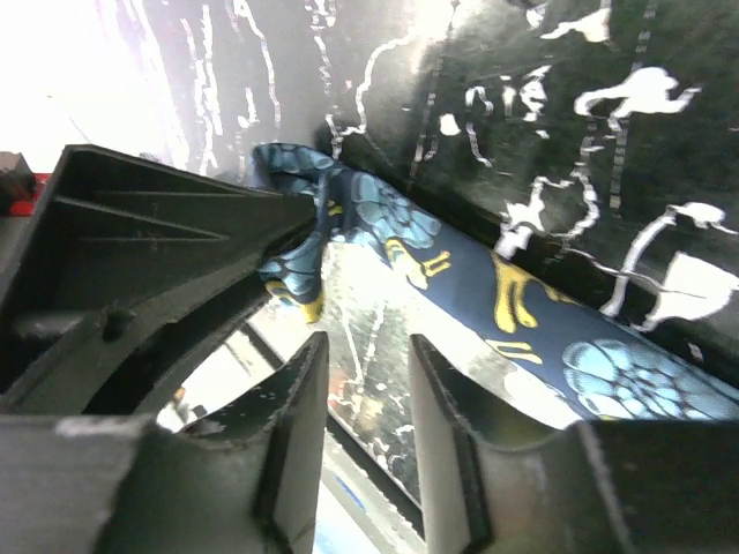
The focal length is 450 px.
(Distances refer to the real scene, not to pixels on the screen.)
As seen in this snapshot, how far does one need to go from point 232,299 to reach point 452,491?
0.114m

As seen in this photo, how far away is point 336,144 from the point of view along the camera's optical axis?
18.6 cm

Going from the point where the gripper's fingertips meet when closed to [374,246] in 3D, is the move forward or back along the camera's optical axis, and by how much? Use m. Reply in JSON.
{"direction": "forward", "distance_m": 0.030}

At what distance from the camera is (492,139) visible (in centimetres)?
13.1

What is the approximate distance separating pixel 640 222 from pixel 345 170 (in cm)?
10.7

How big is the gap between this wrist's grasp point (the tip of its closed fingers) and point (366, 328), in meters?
0.093

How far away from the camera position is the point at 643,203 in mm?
108

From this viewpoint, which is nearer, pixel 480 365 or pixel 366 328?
pixel 480 365

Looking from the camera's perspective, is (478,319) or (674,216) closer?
(674,216)

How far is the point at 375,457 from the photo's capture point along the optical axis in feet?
1.070

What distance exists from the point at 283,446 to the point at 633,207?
98 millimetres

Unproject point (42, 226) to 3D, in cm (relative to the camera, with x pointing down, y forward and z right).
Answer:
(-1.5, 11.8, -8.8)

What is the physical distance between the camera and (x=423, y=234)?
15.9cm

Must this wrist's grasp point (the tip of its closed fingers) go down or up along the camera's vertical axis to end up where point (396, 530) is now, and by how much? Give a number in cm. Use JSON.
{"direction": "down", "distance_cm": 18.3}

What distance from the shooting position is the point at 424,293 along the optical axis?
0.548 ft

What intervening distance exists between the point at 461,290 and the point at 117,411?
114 mm

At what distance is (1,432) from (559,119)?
12.1 cm

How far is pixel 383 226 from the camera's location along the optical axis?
170 mm

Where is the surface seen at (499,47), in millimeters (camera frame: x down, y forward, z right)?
(-61, 116, 32)

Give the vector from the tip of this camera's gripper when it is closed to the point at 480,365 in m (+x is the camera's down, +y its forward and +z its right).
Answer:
(0.015, 0.035, 0.045)

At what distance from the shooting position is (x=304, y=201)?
0.528ft

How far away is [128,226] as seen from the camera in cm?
13.5

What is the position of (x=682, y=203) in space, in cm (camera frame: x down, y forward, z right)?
(-1.8, 10.2, 7.0)

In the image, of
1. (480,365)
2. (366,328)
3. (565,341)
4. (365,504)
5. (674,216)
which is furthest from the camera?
(365,504)

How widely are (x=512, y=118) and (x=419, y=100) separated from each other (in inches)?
1.32

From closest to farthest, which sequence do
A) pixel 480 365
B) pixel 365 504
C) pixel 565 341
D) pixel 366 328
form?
pixel 565 341 → pixel 480 365 → pixel 366 328 → pixel 365 504
